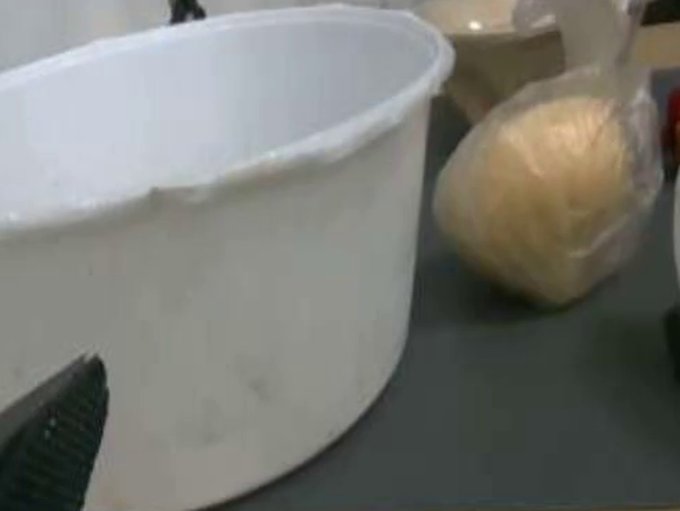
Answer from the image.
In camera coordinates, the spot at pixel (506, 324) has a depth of 28.5 cm.
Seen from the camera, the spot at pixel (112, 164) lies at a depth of 36.3 cm.
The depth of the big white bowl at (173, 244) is 17.3 cm.
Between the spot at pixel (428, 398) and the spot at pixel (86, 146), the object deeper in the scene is the spot at pixel (86, 146).
